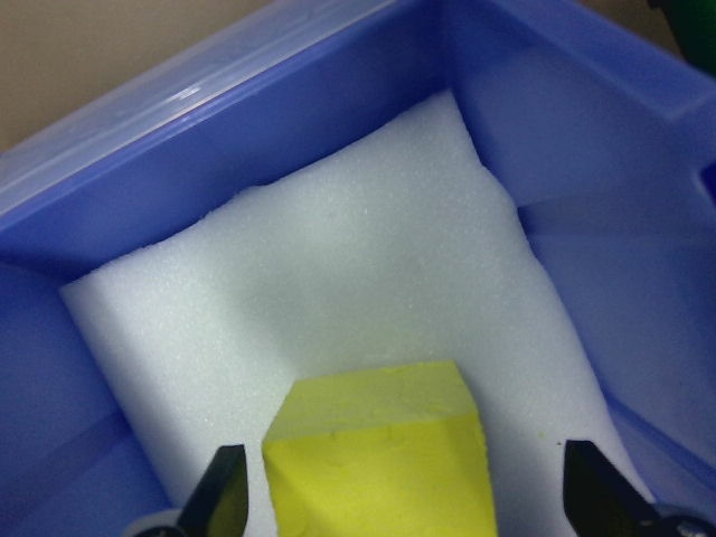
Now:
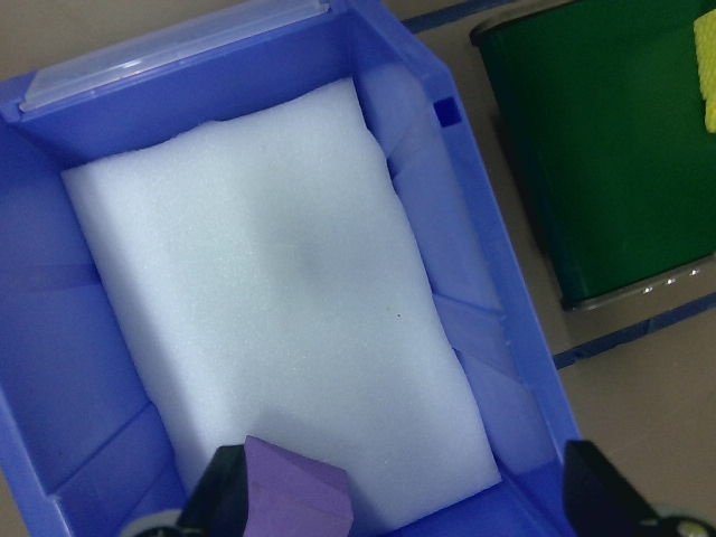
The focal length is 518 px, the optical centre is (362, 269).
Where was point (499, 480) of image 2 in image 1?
out of view
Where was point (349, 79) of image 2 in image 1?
[447, 93]
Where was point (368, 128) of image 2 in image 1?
[483, 162]
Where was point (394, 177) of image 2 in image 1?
[532, 236]
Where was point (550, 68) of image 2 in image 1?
out of view
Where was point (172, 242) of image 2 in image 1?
[218, 367]
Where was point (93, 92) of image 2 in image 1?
[69, 183]
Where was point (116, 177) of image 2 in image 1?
[132, 284]
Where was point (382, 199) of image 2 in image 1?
[516, 271]
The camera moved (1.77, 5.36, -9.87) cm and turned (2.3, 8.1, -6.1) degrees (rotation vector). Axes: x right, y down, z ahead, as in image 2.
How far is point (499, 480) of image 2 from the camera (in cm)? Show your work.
Same point in image 1: out of view, so can't triangulate
Depth ≈ 30.5 cm
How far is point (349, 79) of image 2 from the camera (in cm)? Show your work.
Same point in image 1: (447, 93)
Lens distortion: small
With the camera's turn undone = (447, 93) rotated by (-2.3, -8.1, 6.1) degrees = (389, 124)
Shift in y = 124 - 79 = 45 px
Pixels from centre = 124 - 269 = -145 px
Depth = (focal length * move down - pixels from centre * move ahead) / shift = (518 * 5.36 - (-145) * (-9.87)) / 45 = (2776.48 - 1431.15) / 45 = 1345.33 / 45 = 29.9 cm
